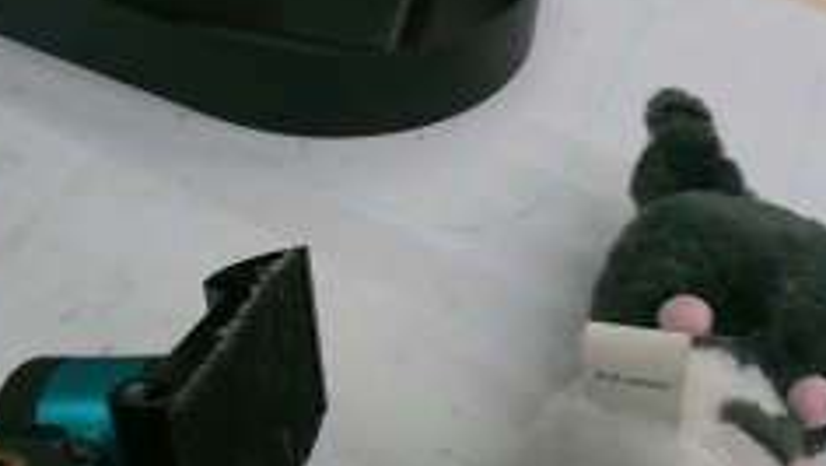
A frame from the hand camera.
Q1. 3cm of clearance, enough for the white sewn-in paper label?
1) No
2) Yes
A1. 2)

Q2. What depth would a depth sensor at the camera report for the white sewn-in paper label?
1) 8.3cm
2) 12.7cm
A2. 2)

